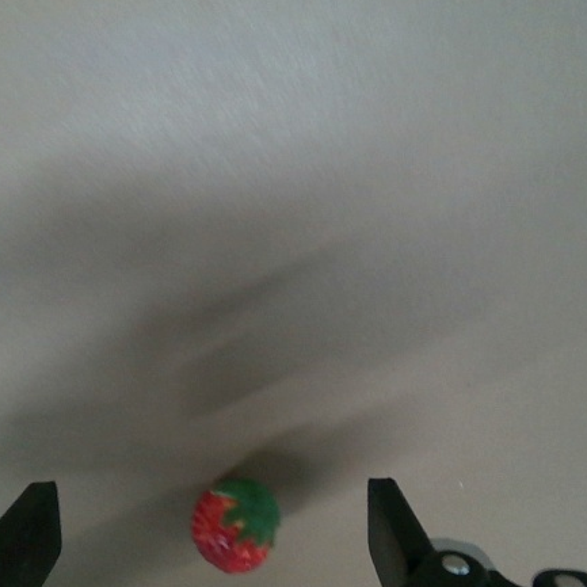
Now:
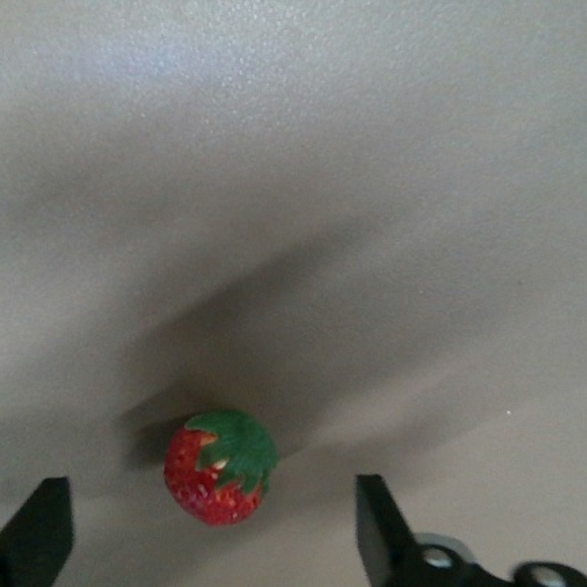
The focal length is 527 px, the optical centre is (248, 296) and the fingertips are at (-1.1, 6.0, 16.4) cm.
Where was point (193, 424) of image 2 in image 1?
[216, 490]
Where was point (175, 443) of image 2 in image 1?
[202, 505]
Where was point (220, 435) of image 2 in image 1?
[238, 501]
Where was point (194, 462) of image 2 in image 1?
[217, 521]
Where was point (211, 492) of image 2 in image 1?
[230, 545]
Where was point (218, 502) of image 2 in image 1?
[236, 553]
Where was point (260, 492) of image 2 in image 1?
[268, 546]
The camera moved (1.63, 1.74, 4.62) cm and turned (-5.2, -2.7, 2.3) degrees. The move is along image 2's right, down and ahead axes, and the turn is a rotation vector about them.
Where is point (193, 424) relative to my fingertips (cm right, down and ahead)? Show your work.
Same point in image 1: (216, 490)
Lens distortion: small
Without the rotation = (216, 490) rotated by (5.2, 2.7, -2.3) degrees = (248, 438)
Parallax in x = 248 - 193 = 55 px
Pixels from centre = 248 - 248 = 0 px
Depth = (focal length * move right - pixels from centre * move ahead) / parallax = (527 * 1.63 - 0 * 4.62) / 55 = (859.01 - 0) / 55 = 859.01 / 55 = 15.6 cm
Right of the camera = (x - centre x) * depth / focal length = (193 - 248) * 15.6 / 527 = -1.6 cm
Down from the camera = (y - centre y) * depth / focal length = (424 - 296) * 15.6 / 527 = 3.8 cm
Offset = (right, down, depth) - fingertips = (-1.6, 3.8, 15.6) - (-1.1, 6.0, 16.4) = (-0.5, -2.2, -0.8) cm
Between the fingers? no
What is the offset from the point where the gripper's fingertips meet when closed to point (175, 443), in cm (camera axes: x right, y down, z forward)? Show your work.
Same point in image 1: (202, 505)
Lens distortion: small
Without the rotation = (202, 505) rotated by (5.2, 2.7, -2.3) degrees = (235, 452)
Parallax in x = 235 - 175 = 60 px
Pixels from centre = 235 - 248 = -13 px
Depth = (focal length * move right - pixels from centre * move ahead) / parallax = (527 * 1.63 - (-13) * 4.62) / 60 = (859.01 - (-60.06)) / 60 = 919.07 / 60 = 15.3 cm
Right of the camera = (x - centre x) * depth / focal length = (175 - 248) * 15.3 / 527 = -2.1 cm
Down from the camera = (y - centre y) * depth / focal length = (443 - 296) * 15.3 / 527 = 4.3 cm
Offset = (right, down, depth) - fingertips = (-2.1, 4.3, 15.3) - (-1.1, 6.0, 16.4) = (-1.0, -1.7, -1.1) cm
Between the fingers? maybe
